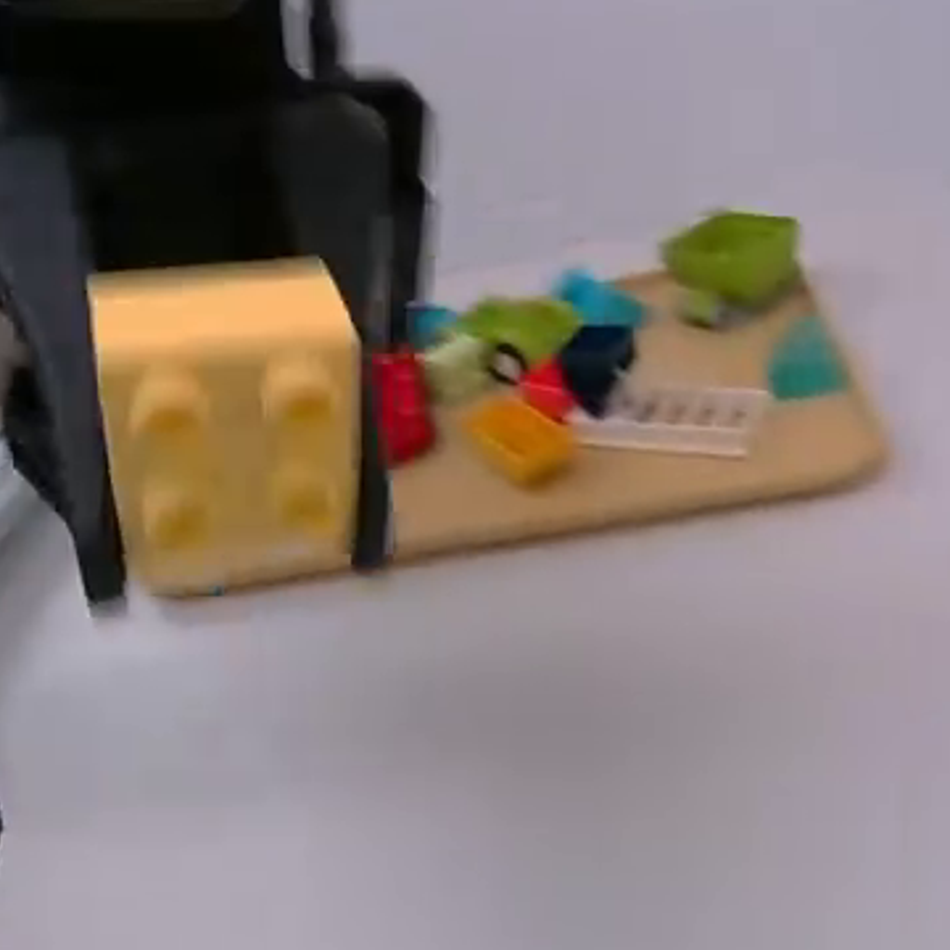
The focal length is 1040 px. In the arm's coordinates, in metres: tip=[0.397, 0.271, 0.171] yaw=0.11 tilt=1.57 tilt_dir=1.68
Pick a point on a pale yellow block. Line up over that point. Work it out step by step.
Pale yellow block: at (228, 365)
Going straight down, the gripper lands: below the image
Error right in the image ≈ -0.026 m
Error up in the image ≈ 0.047 m
Image right, in the arm's axes = (cos(yaw), sin(yaw)) = (cos(0.11), sin(0.11)) = (0.994, 0.110)
Image up, in the arm's axes = (-sin(yaw), cos(yaw)) = (-0.110, 0.994)
Move = error right × image right + error up × image up = -0.026 × (0.994, 0.110) + 0.047 × (-0.110, 0.994) = (-0.031, 0.044) m
Target = tip + move = (0.397, 0.271) + (-0.031, 0.044) = (0.366, 0.315) m
Distance to move = √((-0.031)² + 0.044²) = 0.054 m
Lined up to begin with (within 0.02 m)? 0.054 ≥ 0.02, so no
